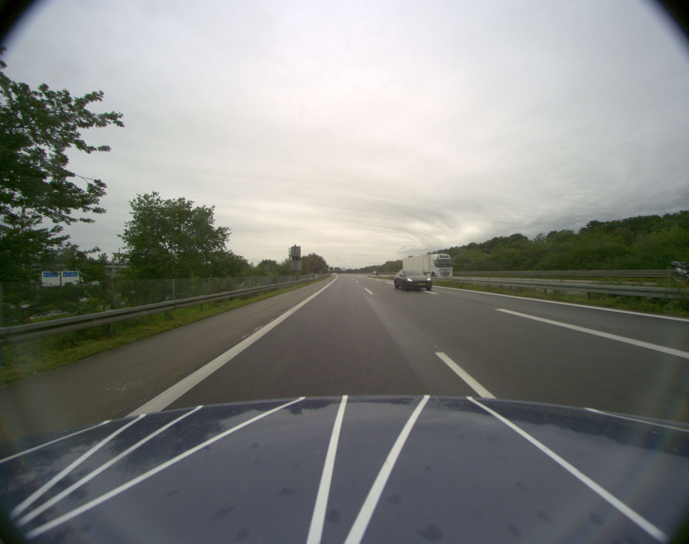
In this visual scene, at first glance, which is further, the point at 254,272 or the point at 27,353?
the point at 254,272

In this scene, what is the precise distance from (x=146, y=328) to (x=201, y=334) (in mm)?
2000

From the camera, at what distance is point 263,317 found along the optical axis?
31.1 ft

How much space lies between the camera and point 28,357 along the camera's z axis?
16.1ft

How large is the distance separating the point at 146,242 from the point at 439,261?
37482 millimetres

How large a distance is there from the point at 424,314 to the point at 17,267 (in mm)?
13628

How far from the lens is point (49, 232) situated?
515 inches

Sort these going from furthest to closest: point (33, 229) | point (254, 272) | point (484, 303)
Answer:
point (254, 272) > point (33, 229) > point (484, 303)

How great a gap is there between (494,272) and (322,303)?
109 feet

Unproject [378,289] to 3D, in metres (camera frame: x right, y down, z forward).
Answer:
(2.95, 1.29, 21.83)

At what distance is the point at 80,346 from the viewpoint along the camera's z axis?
5603 mm

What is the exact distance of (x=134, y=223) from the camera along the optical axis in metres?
21.3

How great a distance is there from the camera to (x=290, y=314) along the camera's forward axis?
9946 millimetres

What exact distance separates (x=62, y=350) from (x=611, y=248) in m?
40.7

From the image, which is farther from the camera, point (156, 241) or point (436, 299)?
point (156, 241)

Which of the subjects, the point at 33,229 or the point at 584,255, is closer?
the point at 33,229

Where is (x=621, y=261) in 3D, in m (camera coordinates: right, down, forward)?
(26.23, -1.26, 23.06)

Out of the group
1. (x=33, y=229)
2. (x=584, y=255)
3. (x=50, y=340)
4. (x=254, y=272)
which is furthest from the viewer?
(x=254, y=272)

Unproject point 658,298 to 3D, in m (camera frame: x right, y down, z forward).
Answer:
(9.35, 0.70, 7.23)

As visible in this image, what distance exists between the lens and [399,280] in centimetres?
1966

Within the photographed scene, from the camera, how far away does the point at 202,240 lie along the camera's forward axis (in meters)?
24.4

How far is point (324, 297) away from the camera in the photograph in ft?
53.2

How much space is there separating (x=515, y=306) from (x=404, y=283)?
9.72 meters
